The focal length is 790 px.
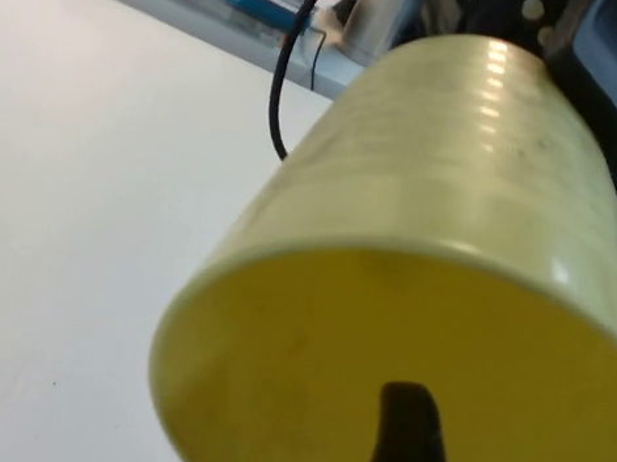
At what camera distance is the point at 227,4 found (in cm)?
107.7

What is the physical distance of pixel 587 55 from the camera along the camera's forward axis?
18.8cm

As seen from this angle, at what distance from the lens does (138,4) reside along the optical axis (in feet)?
3.56

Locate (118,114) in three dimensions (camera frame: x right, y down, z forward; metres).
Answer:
(-0.199, -0.122, 0.831)

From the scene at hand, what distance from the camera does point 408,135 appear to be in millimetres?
130

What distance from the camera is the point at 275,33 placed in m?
1.08

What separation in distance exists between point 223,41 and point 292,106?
0.15m

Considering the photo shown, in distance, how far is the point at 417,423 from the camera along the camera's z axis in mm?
97

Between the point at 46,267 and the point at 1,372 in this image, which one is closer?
the point at 1,372

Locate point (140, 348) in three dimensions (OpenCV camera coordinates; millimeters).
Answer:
(-114, 80, 534)

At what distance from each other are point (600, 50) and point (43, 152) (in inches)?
23.36

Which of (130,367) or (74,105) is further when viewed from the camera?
(74,105)

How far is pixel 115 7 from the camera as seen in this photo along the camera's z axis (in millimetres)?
1117

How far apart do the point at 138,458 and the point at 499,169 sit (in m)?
0.38

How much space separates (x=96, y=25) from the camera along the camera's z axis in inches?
40.39

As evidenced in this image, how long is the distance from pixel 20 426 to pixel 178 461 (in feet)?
0.30

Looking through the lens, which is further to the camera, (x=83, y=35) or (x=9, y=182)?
(x=83, y=35)

